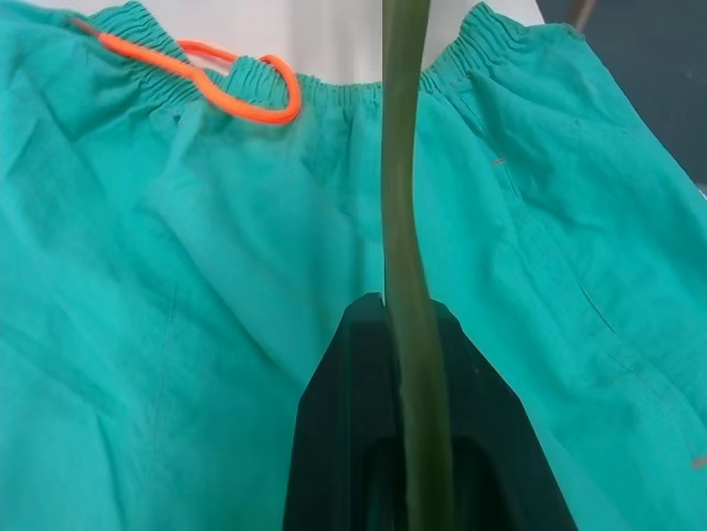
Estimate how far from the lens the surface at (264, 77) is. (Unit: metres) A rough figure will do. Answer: 0.21 metres.
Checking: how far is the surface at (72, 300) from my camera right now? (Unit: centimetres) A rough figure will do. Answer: It's roughly 15 centimetres from the lens.
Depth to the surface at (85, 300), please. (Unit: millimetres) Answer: I'd say 146 millimetres.
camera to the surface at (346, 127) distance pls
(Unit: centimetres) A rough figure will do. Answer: Maybe 20 centimetres.
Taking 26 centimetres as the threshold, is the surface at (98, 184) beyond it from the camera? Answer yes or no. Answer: No
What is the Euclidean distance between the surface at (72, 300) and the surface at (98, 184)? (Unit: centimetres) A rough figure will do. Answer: My estimate is 6 centimetres.
